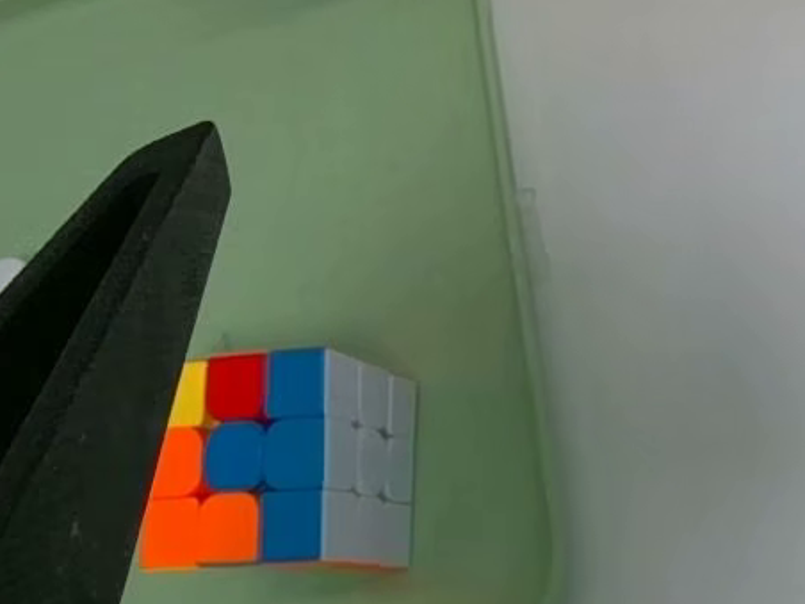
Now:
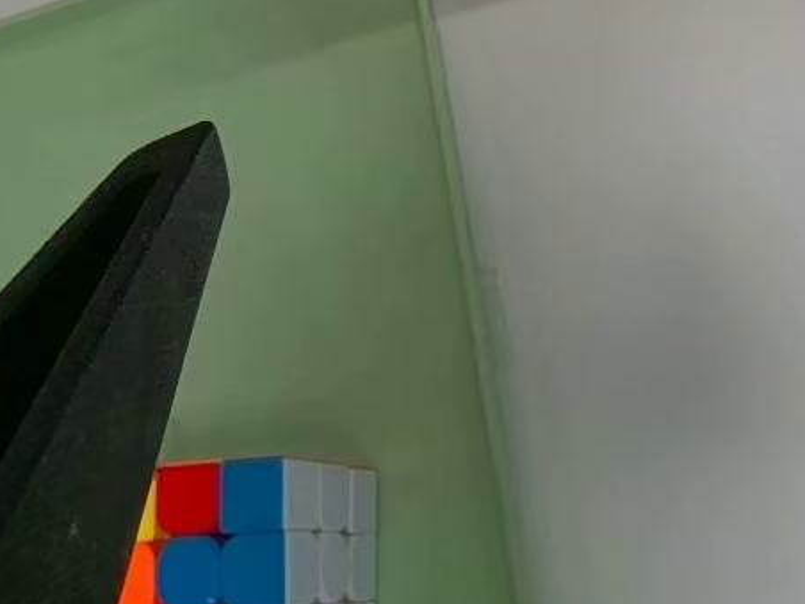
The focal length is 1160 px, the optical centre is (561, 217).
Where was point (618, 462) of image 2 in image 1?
[646, 374]
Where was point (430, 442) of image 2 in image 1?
[465, 355]
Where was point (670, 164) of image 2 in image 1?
[703, 93]
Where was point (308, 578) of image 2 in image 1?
[343, 464]
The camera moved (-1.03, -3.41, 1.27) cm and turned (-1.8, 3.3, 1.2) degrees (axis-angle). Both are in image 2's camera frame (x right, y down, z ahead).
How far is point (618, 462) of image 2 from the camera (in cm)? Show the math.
In image 1: (646, 374)
Lens distortion: small
Without the rotation = (646, 374) rotated by (1.8, -3.3, -1.2) degrees = (582, 336)
Parallax in y = 336 − 462 = -126 px
Pixels from centre = 336 − 217 = 119 px
Depth = (focal length × move down − pixels from centre × move ahead) / parallax = (1160 × (-3.41) − 119 × 1.27) / (-126) = (-3955.6 − 151.13) / (-126) = -4106.73 / (-126) = 32.6 cm
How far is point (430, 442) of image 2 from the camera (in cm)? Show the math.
In image 1: (465, 355)
Lens distortion: small
Without the rotation = (465, 355) rotated by (1.8, -3.3, -1.2) degrees = (400, 322)
Parallax in y = 322 − 442 = -120 px
Pixels from centre = 322 − 217 = 105 px
Depth = (focal length × move down − pixels from centre × move ahead) / parallax = (1160 × (-3.41) − 105 × 1.27) / (-120) = (-3955.6 − 133.35) / (-120) = -4088.95 / (-120) = 34.1 cm
